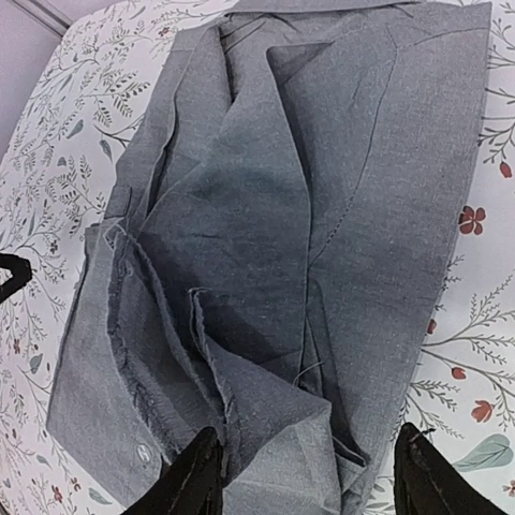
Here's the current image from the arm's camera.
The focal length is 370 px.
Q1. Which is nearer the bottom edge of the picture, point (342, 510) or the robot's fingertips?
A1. point (342, 510)

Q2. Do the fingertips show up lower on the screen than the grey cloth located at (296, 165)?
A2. yes

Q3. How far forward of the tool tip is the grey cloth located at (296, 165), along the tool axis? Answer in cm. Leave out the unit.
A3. 13.5

